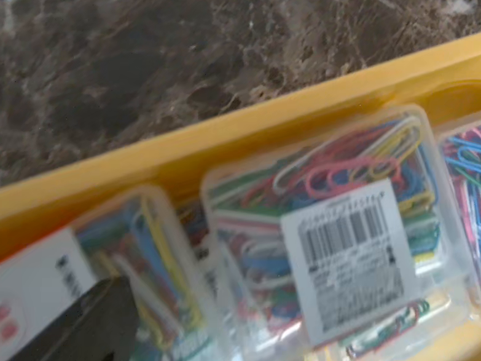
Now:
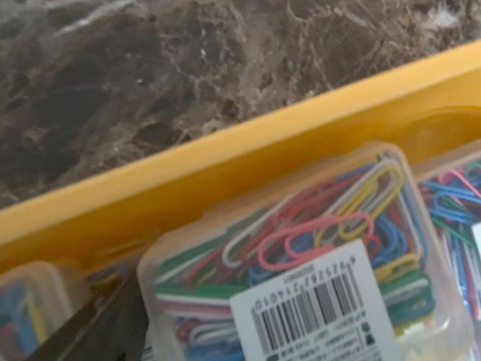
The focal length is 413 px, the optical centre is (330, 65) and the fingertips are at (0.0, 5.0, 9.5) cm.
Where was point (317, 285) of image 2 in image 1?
[352, 213]
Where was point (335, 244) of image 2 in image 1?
[368, 181]
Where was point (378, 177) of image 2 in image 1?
[404, 130]
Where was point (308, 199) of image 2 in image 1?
[345, 143]
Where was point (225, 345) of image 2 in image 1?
[271, 257]
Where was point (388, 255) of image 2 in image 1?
[409, 193]
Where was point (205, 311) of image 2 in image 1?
[255, 227]
